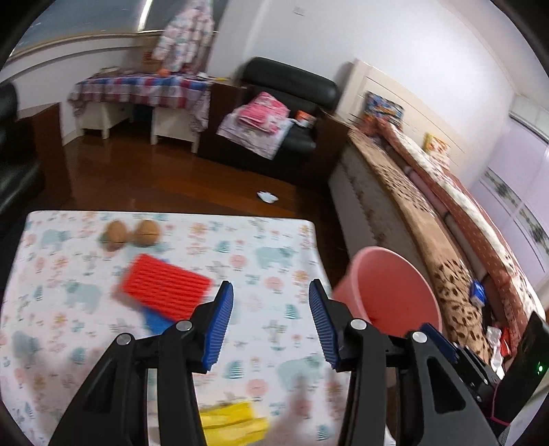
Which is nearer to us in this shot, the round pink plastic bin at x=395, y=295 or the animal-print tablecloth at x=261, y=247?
animal-print tablecloth

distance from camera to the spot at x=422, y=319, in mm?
318

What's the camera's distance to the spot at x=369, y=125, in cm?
140.1

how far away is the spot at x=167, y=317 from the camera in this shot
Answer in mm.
191

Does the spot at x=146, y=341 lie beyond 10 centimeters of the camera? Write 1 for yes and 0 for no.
0

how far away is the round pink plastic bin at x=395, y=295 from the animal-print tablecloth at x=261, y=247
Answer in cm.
31.2

